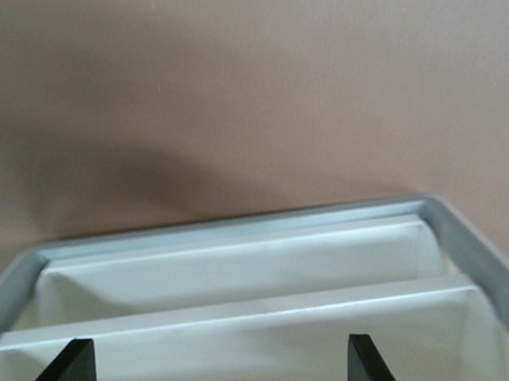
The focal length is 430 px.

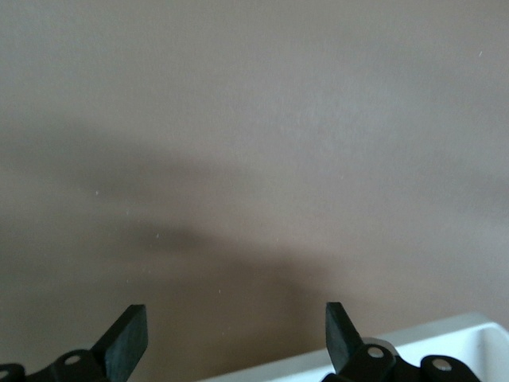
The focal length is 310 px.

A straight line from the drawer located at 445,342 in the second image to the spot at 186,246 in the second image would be 230 millimeters long.
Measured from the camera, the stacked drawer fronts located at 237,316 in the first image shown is 220 millimeters away.
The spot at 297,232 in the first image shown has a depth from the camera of 284 millimeters.
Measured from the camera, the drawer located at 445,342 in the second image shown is 244 millimeters away.
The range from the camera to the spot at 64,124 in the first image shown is 267 millimeters.
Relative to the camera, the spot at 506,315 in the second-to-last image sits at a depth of 201 millimeters.
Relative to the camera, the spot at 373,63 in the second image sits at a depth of 266 millimeters.
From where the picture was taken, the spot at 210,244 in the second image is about 284 millimeters away.
